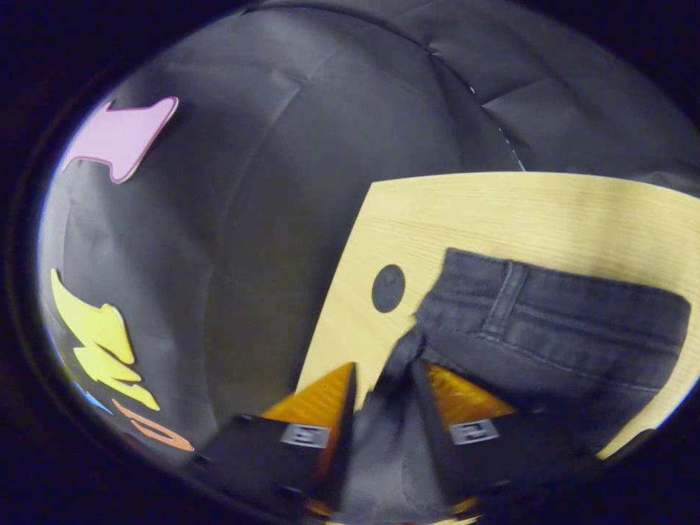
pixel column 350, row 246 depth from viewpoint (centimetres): 35.0
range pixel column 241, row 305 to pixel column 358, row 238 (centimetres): 21.4
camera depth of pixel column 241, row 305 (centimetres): 32.7
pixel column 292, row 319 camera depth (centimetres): 37.1
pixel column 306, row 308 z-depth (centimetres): 37.9
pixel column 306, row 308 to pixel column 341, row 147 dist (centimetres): 30.3
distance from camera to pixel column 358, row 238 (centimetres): 33.6
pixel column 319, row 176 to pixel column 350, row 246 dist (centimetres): 13.3
